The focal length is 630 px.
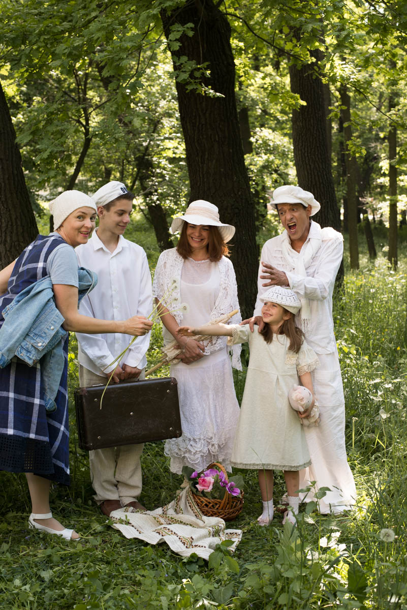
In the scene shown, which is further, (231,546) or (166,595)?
(231,546)

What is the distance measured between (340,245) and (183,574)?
2.49 meters

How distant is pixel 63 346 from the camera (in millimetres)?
3941

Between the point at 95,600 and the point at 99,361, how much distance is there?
1.64m

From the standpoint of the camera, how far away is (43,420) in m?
3.79

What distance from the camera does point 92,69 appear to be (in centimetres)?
1361

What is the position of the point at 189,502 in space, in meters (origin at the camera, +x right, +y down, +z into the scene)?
(-0.10, 1.38, 4.38)

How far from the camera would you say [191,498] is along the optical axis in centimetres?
434

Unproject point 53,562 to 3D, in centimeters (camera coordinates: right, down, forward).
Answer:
(-87, 149, 363)

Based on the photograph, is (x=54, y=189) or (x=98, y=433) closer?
(x=98, y=433)

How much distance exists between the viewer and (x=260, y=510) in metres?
4.62

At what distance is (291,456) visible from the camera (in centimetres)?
421

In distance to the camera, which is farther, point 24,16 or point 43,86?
point 43,86

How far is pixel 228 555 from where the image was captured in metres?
3.56

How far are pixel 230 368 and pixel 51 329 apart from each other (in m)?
1.63

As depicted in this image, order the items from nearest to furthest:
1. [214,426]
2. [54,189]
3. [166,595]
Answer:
[166,595] < [214,426] < [54,189]

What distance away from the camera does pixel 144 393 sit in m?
4.27

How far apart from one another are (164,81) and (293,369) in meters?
11.7

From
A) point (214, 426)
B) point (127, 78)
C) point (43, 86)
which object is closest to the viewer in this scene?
point (214, 426)

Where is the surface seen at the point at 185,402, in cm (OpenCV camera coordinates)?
(-13, 73, 467)

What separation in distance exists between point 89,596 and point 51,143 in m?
4.62

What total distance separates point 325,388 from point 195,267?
132 cm

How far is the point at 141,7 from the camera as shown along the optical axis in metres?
6.24
